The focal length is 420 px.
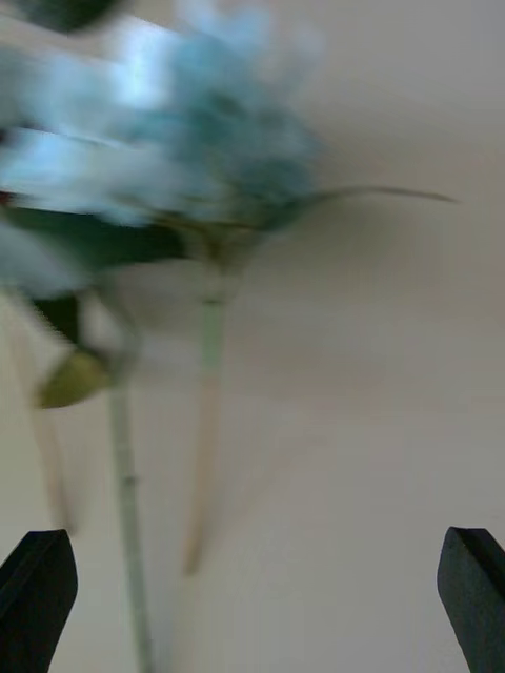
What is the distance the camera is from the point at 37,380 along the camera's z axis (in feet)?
0.889

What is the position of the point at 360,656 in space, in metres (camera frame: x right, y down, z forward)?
(0.062, 0.176, 0.225)

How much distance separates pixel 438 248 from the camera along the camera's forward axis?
0.733 feet

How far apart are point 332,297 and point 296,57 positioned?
0.145m

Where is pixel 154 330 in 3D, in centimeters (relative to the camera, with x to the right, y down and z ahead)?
(-5.7, -0.4, 25.5)

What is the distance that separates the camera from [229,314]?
0.246 meters

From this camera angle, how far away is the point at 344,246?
234mm

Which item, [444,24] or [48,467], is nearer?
[444,24]

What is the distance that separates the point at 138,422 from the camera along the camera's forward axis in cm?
25.6

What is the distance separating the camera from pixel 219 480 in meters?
0.244

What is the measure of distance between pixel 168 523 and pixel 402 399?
6.14 inches

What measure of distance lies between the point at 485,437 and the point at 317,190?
0.163 meters

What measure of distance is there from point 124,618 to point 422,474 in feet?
0.657

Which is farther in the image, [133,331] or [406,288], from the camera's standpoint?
[133,331]

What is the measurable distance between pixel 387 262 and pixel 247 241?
8.1cm

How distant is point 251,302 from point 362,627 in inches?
7.53

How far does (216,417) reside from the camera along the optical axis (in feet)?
0.806

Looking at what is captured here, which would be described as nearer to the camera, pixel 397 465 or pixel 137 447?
pixel 397 465

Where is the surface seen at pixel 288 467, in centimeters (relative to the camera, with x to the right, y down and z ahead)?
(2.4, 7.4, 23.6)

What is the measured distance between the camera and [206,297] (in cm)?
24.9

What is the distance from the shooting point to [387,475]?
0.738 ft
